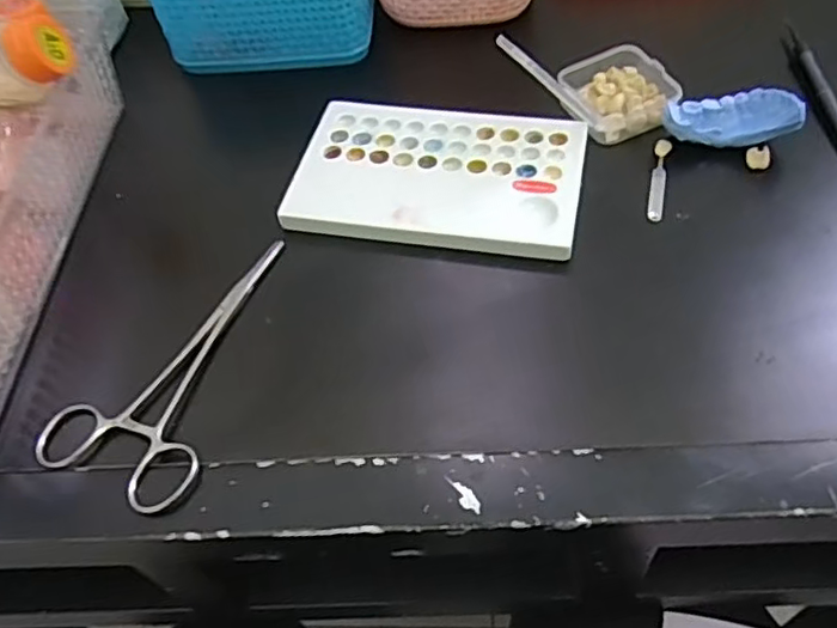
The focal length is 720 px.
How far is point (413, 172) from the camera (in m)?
0.388
